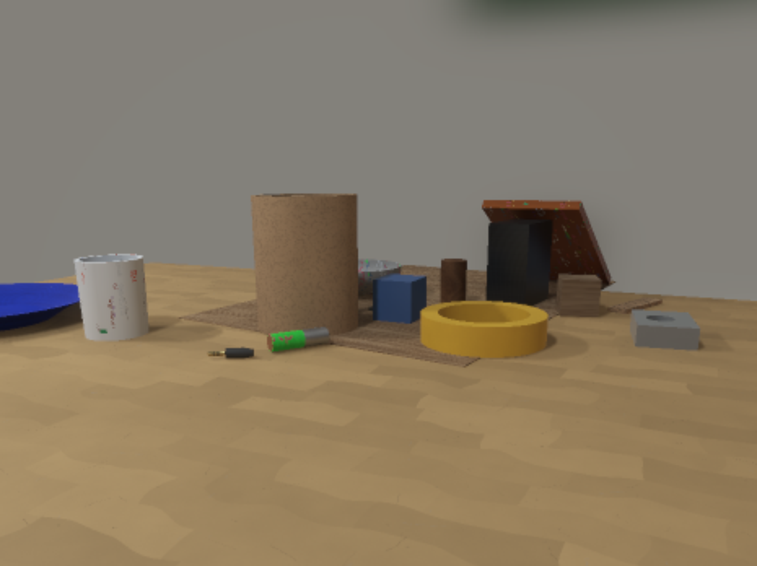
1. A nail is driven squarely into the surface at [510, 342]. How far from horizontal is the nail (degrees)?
0
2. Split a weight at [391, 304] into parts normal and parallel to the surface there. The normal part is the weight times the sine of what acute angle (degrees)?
0
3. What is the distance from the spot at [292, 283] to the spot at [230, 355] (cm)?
9
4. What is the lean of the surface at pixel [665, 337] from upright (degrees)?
0
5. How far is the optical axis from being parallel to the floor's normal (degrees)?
81
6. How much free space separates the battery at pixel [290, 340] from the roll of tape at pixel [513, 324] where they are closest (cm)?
8
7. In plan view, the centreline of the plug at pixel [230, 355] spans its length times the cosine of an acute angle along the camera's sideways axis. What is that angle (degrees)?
5
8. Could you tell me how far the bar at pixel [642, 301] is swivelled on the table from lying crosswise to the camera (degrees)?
42
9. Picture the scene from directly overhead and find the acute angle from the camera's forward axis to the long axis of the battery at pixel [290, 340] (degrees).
59
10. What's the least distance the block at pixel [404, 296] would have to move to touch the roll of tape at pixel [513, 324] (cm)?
3
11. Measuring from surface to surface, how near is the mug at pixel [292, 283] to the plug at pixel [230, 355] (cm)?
6
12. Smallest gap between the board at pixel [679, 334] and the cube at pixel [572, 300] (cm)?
5
